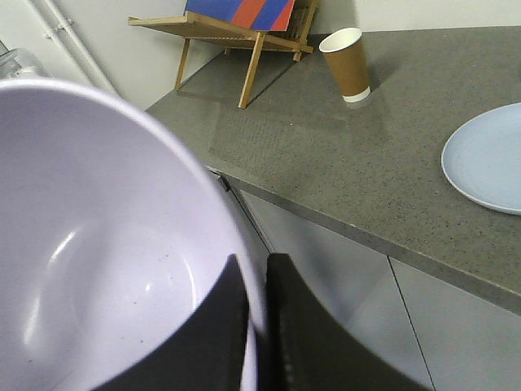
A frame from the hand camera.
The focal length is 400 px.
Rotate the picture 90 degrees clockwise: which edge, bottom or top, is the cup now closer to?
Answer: bottom
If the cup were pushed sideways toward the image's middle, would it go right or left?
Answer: left
